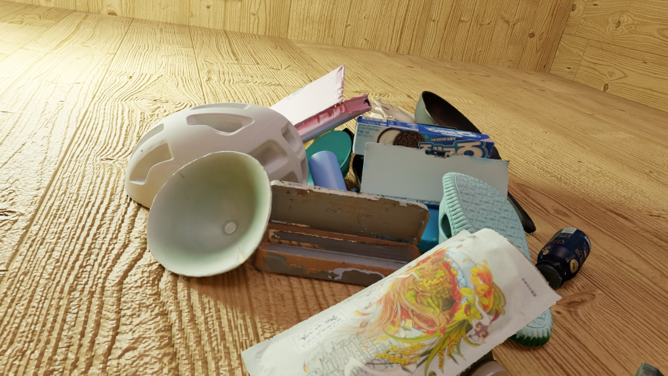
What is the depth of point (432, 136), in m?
0.773
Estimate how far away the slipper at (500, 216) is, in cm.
63.8
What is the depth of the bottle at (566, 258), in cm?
69.0
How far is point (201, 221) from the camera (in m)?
0.575
